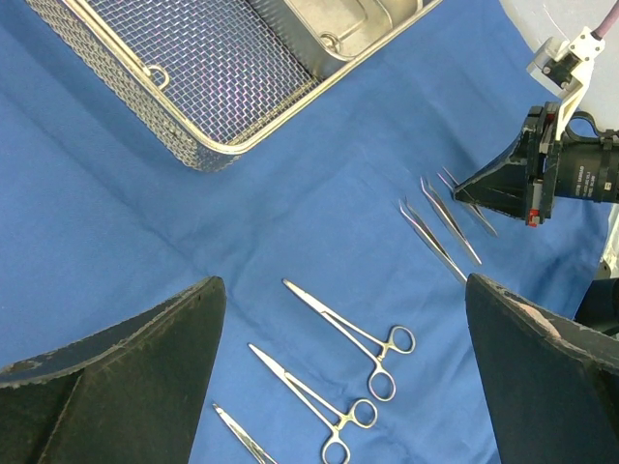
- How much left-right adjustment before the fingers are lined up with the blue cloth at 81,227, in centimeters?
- left by 17.9 centimeters
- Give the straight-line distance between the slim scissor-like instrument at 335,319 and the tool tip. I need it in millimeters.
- roughly 218 millimeters
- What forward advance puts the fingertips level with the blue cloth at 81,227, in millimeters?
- roughly 102 millimeters
